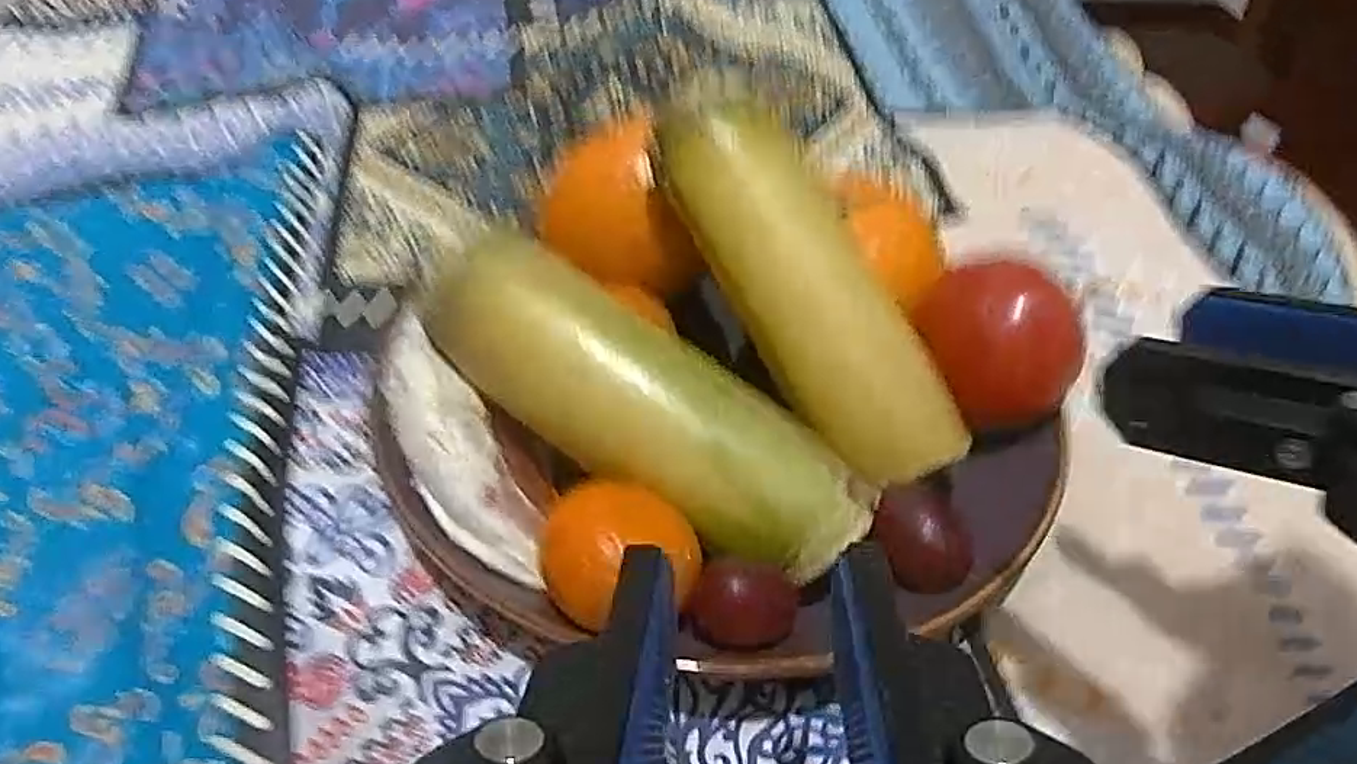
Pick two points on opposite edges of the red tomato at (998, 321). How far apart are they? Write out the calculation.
Actual span: about 4.6 cm
Edges: (967, 263), (1047, 414)
Span in pixels = sqrt((1047 - 967)^2 + (414 - 263)^2) = 171 px
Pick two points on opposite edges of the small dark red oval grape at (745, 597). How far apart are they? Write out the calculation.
Actual span: about 1.8 cm
Edges: (732, 648), (754, 562)
Span in pixels = sqrt((754 - 732)^2 + (648 - 562)^2) = 89 px
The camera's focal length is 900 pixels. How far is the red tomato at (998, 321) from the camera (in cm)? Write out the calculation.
Depth = focal length * actual span / span in pixels = 900 * 4.6 / 171 = 24.2 cm
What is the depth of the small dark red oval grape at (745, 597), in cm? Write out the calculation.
Depth = focal length * actual span / span in pixels = 900 * 1.8 / 89 = 18.2 cm
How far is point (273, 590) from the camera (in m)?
0.187
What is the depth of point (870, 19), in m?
0.443
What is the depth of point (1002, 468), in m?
0.234
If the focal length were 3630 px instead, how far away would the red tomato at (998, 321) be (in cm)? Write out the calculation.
Depth = focal length * actual span / span in pixels = 3630 * 4.6 / 171 = 97.6 cm
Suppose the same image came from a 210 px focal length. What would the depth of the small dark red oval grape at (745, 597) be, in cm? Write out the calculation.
Depth = focal length * actual span / span in pixels = 210 * 1.8 / 89 = 4.2 cm
